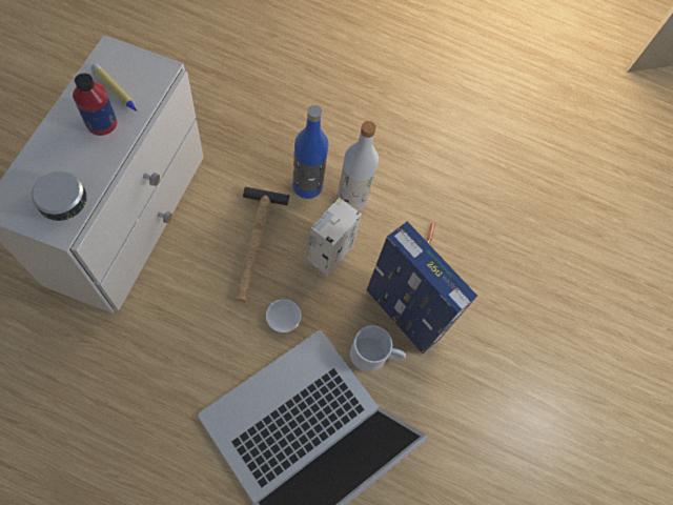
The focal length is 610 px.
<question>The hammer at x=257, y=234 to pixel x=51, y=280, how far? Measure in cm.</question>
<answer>45 cm</answer>
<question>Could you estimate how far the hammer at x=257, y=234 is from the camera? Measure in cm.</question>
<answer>144 cm</answer>
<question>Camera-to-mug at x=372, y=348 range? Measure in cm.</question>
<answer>137 cm</answer>
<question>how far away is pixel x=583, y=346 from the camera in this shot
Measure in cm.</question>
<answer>143 cm</answer>
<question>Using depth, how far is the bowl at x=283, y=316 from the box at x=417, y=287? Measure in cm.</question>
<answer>35 cm</answer>
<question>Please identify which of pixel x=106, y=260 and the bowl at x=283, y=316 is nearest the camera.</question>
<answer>pixel x=106, y=260</answer>
